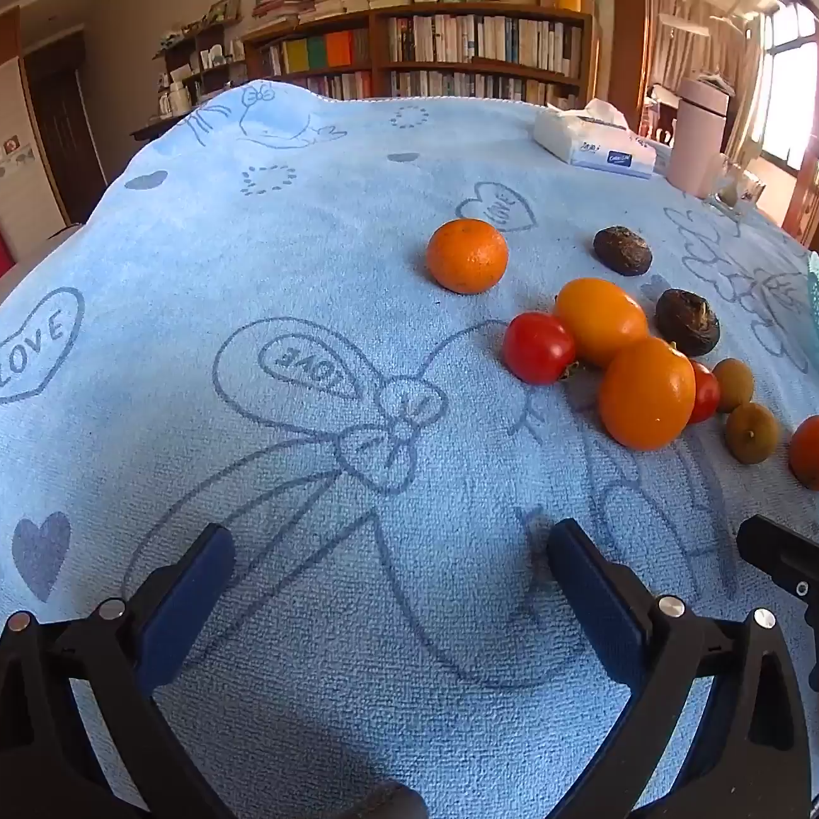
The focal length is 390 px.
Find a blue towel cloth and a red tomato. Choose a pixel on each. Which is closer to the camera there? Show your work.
Blue towel cloth: at (244, 351), depth ≈ 15.9 cm
Red tomato: at (538, 348), depth ≈ 13.3 cm
Depths: 13.3 < 15.9
Closer: red tomato
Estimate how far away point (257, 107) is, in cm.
30.3
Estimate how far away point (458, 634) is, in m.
0.091
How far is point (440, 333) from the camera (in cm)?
16.3
